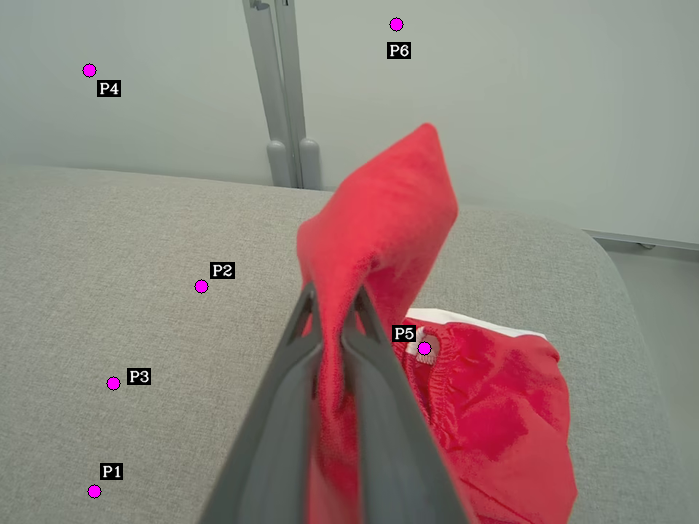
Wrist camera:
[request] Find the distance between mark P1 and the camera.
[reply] 0.224 m
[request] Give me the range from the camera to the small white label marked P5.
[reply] 0.261 m
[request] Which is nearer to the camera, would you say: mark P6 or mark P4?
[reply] mark P6
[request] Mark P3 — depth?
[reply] 0.261 m
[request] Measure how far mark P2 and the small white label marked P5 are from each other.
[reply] 0.197 m
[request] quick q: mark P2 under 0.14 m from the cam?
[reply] nope
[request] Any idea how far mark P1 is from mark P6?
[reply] 0.580 m
